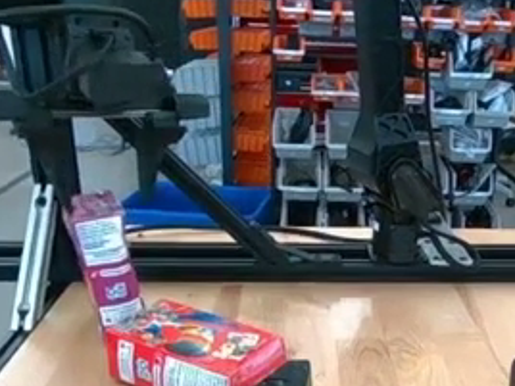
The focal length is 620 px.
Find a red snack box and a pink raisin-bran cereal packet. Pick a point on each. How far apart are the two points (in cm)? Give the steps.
Red snack box: at (189, 354), depth ≈ 46.9 cm
Pink raisin-bran cereal packet: at (97, 214), depth ≈ 51.2 cm
Gap across the image ≈ 14.1 cm
Depth gap = 51.2 − 46.9 = 4.3 cm
Straight-line distance = √(gap across the image² + depth gap²) = √(14.1² + 4.3²) = 14.7 cm
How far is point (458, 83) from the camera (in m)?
2.129
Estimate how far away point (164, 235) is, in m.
0.770
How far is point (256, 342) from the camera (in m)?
0.495
